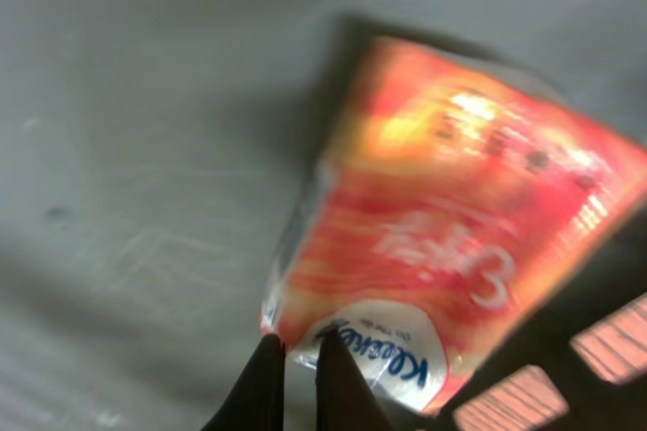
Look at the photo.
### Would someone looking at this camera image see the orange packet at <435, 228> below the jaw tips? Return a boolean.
false

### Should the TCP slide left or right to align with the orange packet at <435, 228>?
right

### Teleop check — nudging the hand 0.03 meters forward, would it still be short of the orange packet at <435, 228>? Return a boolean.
false

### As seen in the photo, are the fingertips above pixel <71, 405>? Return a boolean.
true

